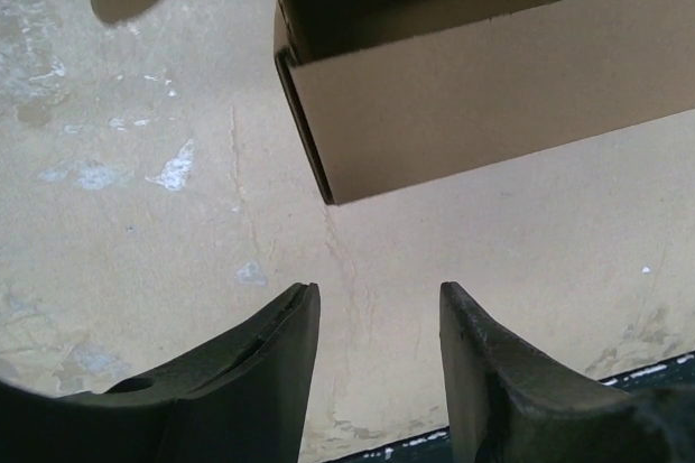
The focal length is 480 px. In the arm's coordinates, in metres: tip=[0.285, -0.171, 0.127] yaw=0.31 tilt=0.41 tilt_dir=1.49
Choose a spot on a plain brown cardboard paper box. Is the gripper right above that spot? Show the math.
Plain brown cardboard paper box: at (480, 49)
Going straight down, the gripper lands at: (350, 163)
Gap right in the picture: about 0.032 m
Gap up in the picture: about 0.070 m
Picture right, in the arm's axes = (cos(yaw), sin(yaw)) = (cos(0.31), sin(0.31)) = (0.952, 0.305)
Picture up, in the arm's axes = (-sin(yaw), cos(yaw)) = (-0.305, 0.952)
Move = gap right * picture right + gap up * picture up = 0.032 * (0.952, 0.305) + 0.070 * (-0.305, 0.952) = (0.009, 0.076) m
Target = tip + move = (0.285, -0.171) + (0.009, 0.076) = (0.294, -0.095) m
Length of the move = sqrt(0.009^2 + 0.076^2) = 0.077 m
Lined up (within 0.02 m)? 0.077 >= 0.02, so no
